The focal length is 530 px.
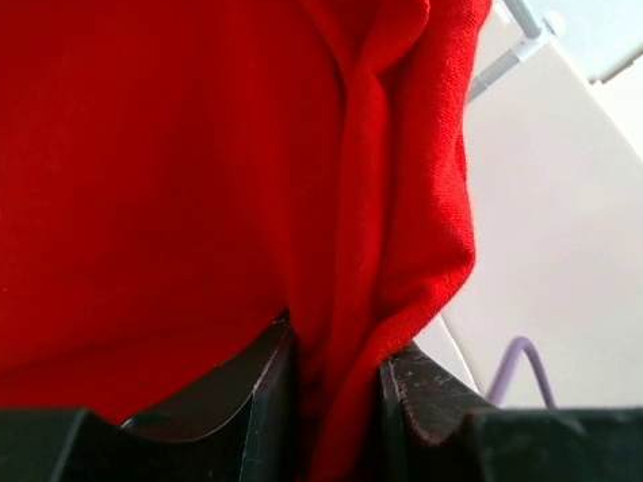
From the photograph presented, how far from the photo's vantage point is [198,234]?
177 mm

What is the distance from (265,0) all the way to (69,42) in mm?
72

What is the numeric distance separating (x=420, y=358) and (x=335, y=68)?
0.284 feet

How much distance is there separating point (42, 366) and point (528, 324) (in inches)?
28.51

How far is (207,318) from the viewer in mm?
172

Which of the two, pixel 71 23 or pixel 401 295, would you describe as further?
pixel 71 23

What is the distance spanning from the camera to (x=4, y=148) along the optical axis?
0.18m

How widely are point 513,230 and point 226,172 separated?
2.312 feet

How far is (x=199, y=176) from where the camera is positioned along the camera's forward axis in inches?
7.01

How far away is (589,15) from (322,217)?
1.27m

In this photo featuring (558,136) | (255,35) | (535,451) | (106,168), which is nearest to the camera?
(535,451)

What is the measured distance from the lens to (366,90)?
132 mm

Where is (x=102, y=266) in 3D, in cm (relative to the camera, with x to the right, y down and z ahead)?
(-7.2, 0.8, 17.9)

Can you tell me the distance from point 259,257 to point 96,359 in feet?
0.21

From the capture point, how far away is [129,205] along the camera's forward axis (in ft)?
0.59

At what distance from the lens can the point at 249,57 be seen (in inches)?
6.36

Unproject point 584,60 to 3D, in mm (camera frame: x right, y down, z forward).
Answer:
(663, -456, 1301)

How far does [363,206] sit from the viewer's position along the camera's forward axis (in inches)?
5.02

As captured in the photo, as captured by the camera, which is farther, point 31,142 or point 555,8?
point 555,8

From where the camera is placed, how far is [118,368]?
0.17 metres

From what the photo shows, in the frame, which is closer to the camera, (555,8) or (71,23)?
(71,23)

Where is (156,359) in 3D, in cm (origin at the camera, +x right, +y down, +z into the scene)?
(-5.1, 3.7, 16.8)

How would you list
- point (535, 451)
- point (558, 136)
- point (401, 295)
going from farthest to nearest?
point (558, 136)
point (401, 295)
point (535, 451)
